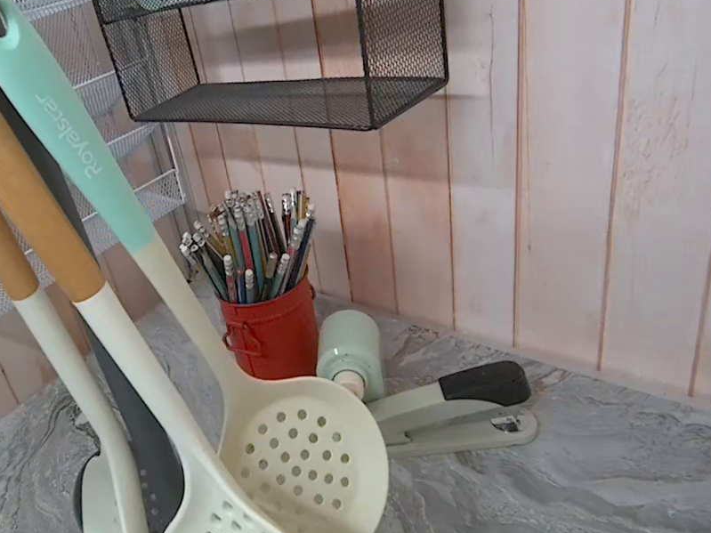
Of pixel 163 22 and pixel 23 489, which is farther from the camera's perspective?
pixel 163 22

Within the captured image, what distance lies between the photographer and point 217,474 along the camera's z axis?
24.1 cm

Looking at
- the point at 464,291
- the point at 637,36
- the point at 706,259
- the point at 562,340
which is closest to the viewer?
the point at 637,36

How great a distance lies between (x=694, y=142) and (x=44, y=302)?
47.5 centimetres

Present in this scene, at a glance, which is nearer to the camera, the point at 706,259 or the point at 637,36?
the point at 637,36

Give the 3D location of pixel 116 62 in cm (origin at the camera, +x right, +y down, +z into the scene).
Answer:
(-27.6, -21.8, 64.5)

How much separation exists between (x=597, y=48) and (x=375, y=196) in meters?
0.257

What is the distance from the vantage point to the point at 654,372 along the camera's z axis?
23.64 inches

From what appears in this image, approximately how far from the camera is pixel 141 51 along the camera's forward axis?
0.669 meters

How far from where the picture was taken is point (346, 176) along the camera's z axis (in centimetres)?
71.4

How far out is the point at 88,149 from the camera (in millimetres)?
214

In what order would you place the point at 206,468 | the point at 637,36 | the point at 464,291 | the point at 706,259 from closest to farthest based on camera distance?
the point at 206,468, the point at 637,36, the point at 706,259, the point at 464,291

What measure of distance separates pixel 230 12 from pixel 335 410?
541 millimetres

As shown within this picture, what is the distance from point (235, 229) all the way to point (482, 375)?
0.801ft

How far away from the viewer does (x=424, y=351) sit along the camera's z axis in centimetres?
65.4

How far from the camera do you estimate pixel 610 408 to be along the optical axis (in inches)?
22.01

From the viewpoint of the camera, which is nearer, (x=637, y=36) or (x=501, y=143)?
(x=637, y=36)

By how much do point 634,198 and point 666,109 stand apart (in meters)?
0.071

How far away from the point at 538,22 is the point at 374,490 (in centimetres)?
39.2

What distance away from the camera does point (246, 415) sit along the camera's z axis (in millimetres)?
307

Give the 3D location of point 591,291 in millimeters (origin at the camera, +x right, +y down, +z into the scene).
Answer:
(202, 22, 604)

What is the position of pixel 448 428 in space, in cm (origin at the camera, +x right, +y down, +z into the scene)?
(7.1, 13.0, 53.6)

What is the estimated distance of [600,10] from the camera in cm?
50.7
